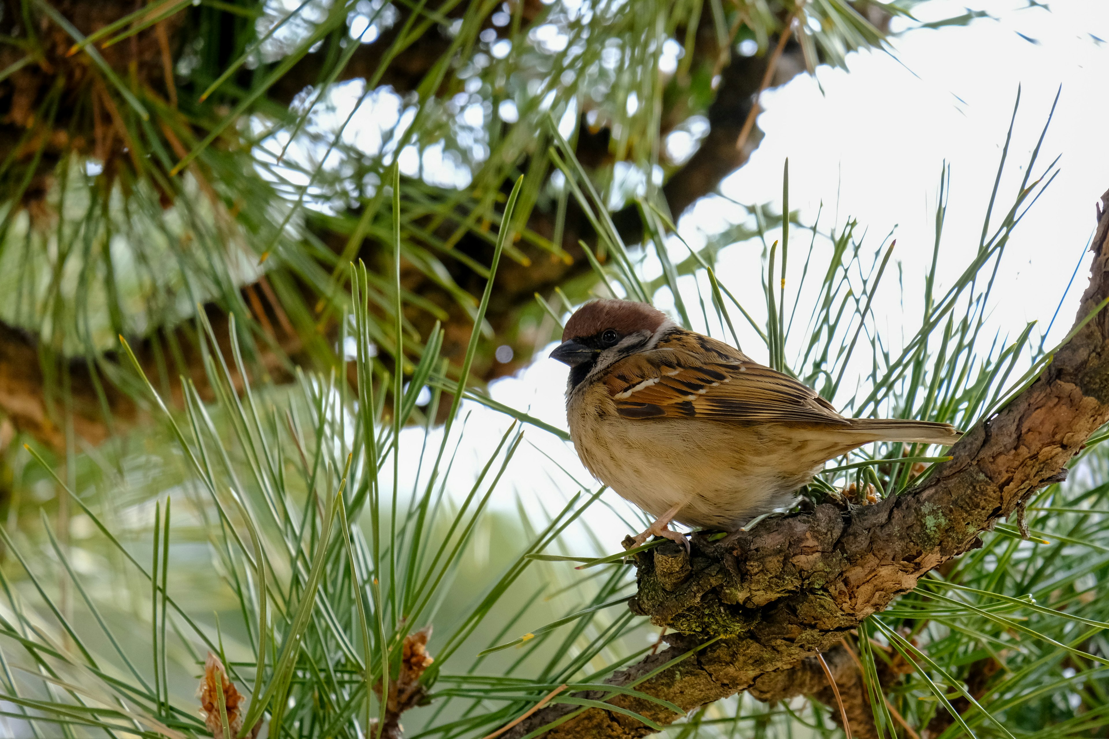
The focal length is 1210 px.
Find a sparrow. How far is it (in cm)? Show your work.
Pixel: (700, 420)
Opposite edges: (550, 354), (953, 443)
Span in pixels = √((953 − 550)² + (443 − 354)²) = 413 px
Physical span ≈ 13.0 cm
Distance = focal length × physical span ÷ span in pixels = 1210 × 13.0 ÷ 413 = 38.1 cm
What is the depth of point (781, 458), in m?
0.358
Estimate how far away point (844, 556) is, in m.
0.286
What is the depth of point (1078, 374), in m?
0.259
